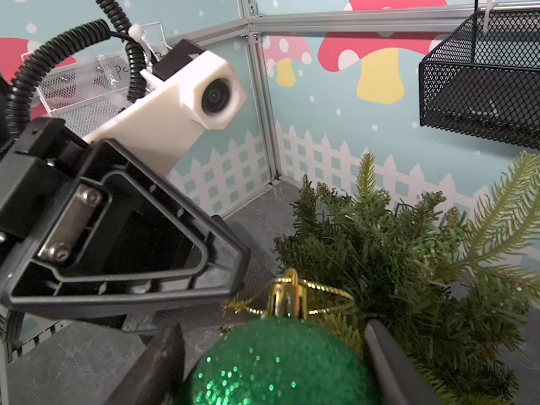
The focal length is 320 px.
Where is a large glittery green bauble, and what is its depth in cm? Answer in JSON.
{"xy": [278, 396], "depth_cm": 6.6}
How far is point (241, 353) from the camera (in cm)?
7.5
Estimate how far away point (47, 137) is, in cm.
13.6
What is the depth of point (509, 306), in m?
0.186
